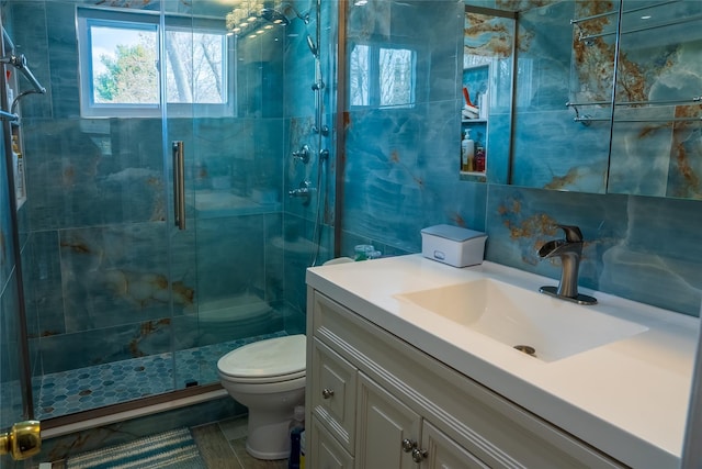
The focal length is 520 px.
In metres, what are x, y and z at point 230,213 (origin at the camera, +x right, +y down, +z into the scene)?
(-0.61, -0.11, 2.68)

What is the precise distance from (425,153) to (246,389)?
1.19m

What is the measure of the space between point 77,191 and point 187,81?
923 mm

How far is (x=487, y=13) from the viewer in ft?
5.41

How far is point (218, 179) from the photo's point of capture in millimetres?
2607

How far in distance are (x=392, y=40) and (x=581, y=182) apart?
112cm

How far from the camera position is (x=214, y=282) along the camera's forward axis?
2.68m

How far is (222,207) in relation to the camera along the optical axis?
8.68 ft

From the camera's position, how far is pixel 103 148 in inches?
113

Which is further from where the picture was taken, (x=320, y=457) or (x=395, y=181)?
(x=395, y=181)

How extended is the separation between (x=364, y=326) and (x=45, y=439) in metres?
1.73

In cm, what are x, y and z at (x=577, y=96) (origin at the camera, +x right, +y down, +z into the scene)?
(59, -36, 136)

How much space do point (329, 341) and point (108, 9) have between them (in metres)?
2.36

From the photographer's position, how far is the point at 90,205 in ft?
9.43

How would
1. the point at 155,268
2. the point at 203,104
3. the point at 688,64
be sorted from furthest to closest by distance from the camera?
the point at 155,268 > the point at 203,104 > the point at 688,64

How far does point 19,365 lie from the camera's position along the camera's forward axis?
6.61 ft

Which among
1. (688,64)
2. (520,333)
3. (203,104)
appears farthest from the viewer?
(203,104)

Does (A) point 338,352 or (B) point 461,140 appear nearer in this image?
(A) point 338,352

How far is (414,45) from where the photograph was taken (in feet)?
6.58

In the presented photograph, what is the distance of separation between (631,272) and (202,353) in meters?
2.05

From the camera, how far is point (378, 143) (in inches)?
88.7

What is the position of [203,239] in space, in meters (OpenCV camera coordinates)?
(-0.74, 0.03, 2.62)

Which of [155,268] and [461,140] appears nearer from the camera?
[461,140]
